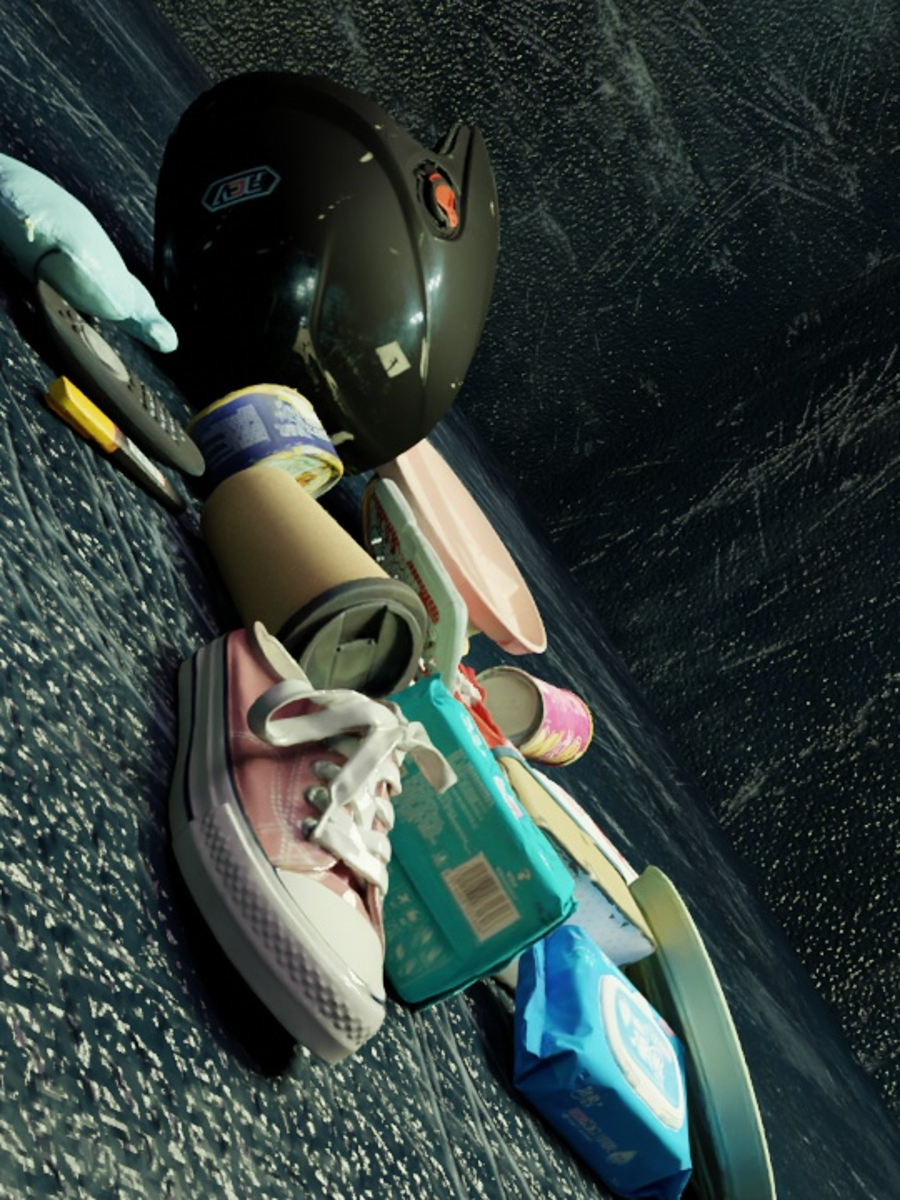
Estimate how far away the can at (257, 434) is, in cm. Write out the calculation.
Edges: (194, 440), (332, 441)
Physical size across the line of sight ≈ 8.6 cm
Apparent size = √((332 − 194)² + (441 − 440)²) = 138 px
Focal length ≈ 1530 px
Distance from the camera = focal length × physical size / apparent size = 1530 × 8.6 / 138 = 95.3 cm
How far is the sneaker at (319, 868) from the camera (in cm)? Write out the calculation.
Edges: (294, 658), (294, 1039)
Physical size across the line of sight ≈ 15.2 cm
Apparent size = 1039 − 658 = 381 px
Distance from the camera = focal length × physical size / apparent size = 1530 × 15.2 / 381 = 61.0 cm
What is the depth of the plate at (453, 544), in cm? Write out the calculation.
Edges: (406, 451), (532, 654)
Physical size across the line of sight ≈ 19.6 cm
Apparent size = √((532 − 406)² + (654 − 451)²) = 239 px
Distance from the camera = focal length × physical size / apparent size = 1530 × 19.6 / 239 = 125.5 cm
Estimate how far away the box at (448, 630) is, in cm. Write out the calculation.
Edges: (371, 479), (502, 747)
Physical size across the line of sight ≈ 21.0 cm
Apparent size = √((502 − 371)² + (747 − 479)²) = 298 px
Distance from the camera = focal length × physical size / apparent size = 1530 × 21.0 / 298 = 107.8 cm
